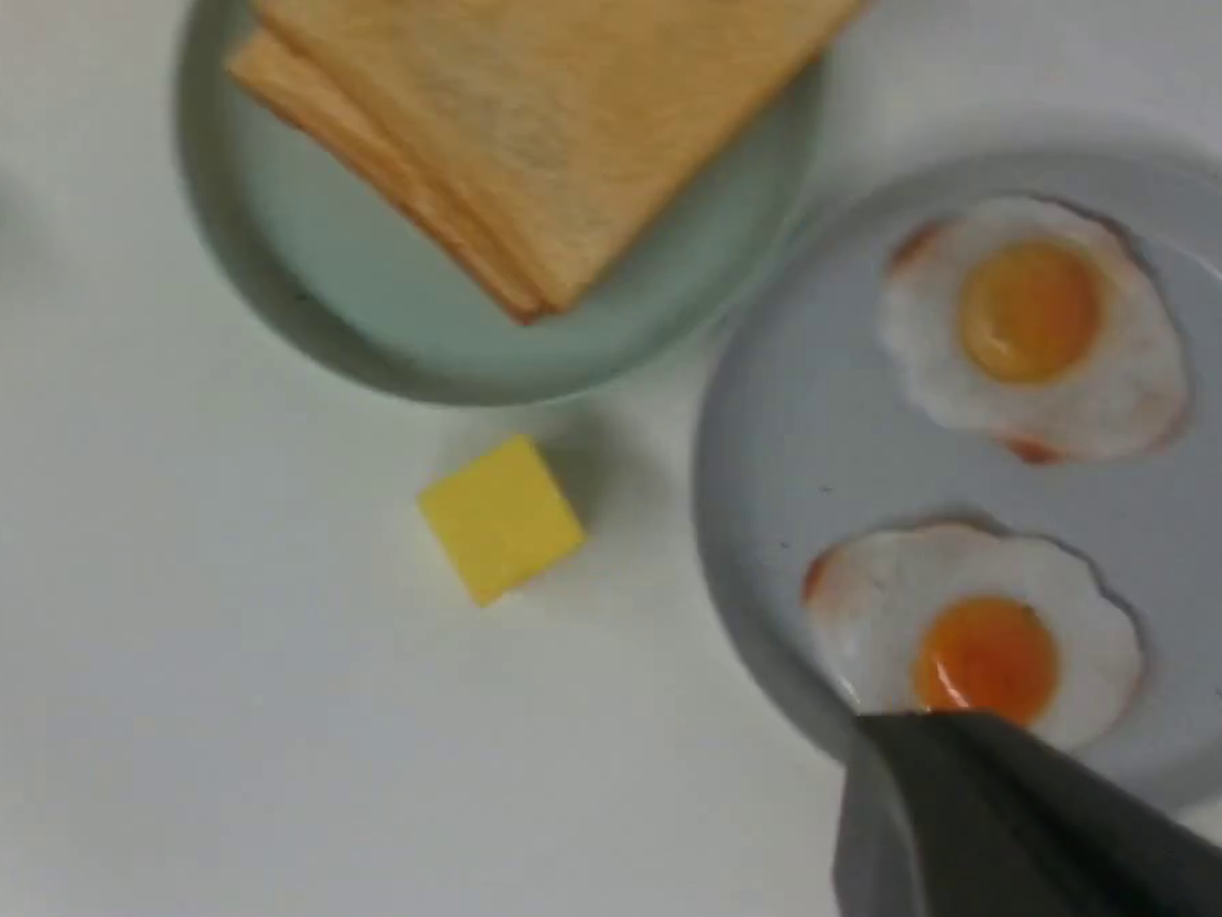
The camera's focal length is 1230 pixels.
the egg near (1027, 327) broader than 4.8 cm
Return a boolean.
True

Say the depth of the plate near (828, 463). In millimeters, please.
About 353 mm

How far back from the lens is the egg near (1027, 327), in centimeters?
About 34.0 cm

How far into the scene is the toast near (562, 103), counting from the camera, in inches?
About 12.8 in

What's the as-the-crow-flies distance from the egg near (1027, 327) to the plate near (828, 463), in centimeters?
About 6.4 cm

